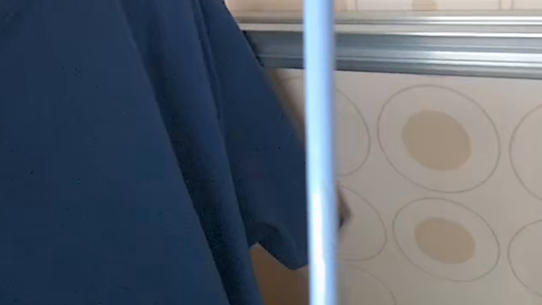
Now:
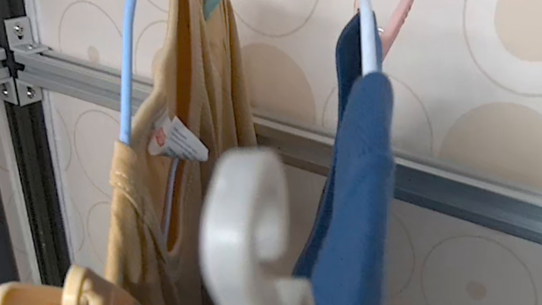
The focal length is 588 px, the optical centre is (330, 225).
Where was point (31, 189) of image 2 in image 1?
out of view
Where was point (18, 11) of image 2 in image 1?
out of view
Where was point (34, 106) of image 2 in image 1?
out of view
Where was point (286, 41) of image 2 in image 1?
out of view
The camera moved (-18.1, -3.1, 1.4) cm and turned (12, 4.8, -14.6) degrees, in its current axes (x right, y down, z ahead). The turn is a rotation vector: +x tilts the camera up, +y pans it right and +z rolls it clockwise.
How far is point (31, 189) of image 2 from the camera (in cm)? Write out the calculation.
Match in image 1: out of view, so can't triangulate
Depth ≈ 73.2 cm
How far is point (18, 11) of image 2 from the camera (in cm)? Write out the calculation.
Match in image 1: out of view, so can't triangulate
Depth ≈ 64.0 cm
